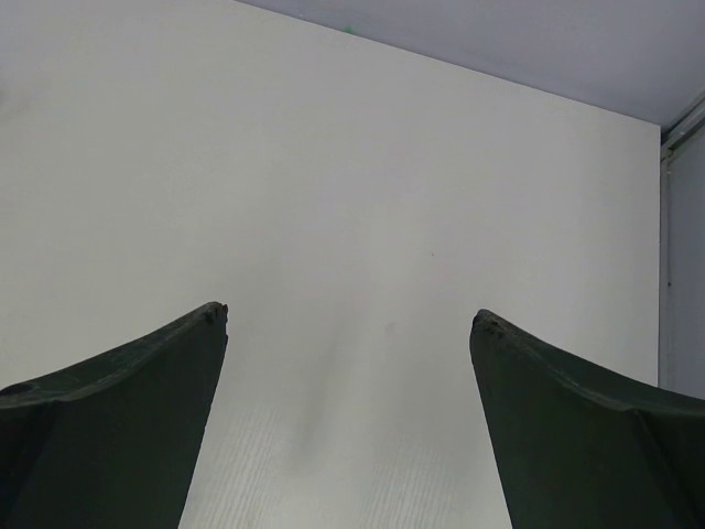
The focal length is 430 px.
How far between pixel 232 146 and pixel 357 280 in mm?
209

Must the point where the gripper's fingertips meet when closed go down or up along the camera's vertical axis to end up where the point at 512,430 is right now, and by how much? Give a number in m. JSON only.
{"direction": "down", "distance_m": 0.024}

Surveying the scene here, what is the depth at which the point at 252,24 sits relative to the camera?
1.851 ft

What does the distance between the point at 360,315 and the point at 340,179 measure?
6.17 inches

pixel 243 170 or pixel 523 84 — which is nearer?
pixel 243 170

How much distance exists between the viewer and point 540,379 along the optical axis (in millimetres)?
91

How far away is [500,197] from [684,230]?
0.714ft

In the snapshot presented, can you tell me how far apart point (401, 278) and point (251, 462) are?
0.214m

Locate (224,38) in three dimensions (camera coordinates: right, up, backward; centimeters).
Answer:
(-16.7, 29.0, -55.0)

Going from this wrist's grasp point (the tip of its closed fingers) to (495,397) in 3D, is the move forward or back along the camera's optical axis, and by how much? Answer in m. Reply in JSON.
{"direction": "back", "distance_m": 0.028}

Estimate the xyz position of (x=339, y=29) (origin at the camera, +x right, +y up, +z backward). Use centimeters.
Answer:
(-2.0, 32.1, -58.6)

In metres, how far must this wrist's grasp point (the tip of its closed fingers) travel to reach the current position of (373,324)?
0.265

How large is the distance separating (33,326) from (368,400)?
0.307m

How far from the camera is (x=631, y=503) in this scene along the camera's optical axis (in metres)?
0.064

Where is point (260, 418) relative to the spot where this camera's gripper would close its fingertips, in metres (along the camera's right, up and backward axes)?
(-0.077, -0.114, -0.219)

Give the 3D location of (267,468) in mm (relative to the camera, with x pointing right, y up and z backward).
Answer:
(-72, -169, -353)

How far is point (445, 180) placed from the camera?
0.486 meters

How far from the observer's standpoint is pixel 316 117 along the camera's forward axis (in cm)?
50.7

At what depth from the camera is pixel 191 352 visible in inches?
4.69

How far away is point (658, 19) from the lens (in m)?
0.461

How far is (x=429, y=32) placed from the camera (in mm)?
553

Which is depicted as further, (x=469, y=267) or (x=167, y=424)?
(x=469, y=267)

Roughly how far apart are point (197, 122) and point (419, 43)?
0.306 m

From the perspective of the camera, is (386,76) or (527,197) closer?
(527,197)

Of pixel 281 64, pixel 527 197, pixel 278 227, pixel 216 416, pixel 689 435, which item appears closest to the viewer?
pixel 689 435

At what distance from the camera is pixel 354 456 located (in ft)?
1.189

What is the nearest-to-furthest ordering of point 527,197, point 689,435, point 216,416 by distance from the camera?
point 689,435
point 216,416
point 527,197
